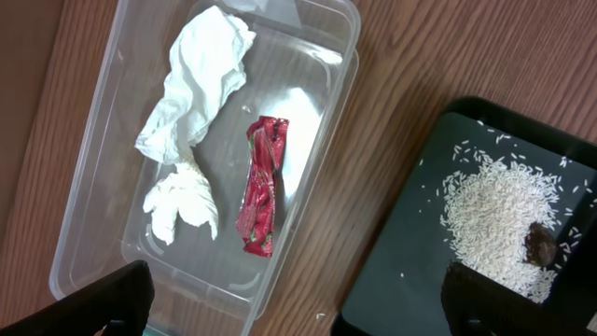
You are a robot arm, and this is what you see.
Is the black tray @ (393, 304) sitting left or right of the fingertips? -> right
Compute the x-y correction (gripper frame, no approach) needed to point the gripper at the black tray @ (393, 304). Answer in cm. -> right by 10.2 cm / down by 19.5 cm
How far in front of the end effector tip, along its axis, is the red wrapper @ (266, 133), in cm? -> roughly 21.9 cm
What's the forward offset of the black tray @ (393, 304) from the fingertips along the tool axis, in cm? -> roughly 15.9 cm
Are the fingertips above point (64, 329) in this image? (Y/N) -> Y
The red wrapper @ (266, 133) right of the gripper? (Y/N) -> N
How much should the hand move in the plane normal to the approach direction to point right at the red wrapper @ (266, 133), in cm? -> left by 3.1 cm / down by 2.5 cm
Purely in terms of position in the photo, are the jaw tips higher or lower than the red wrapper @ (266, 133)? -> lower
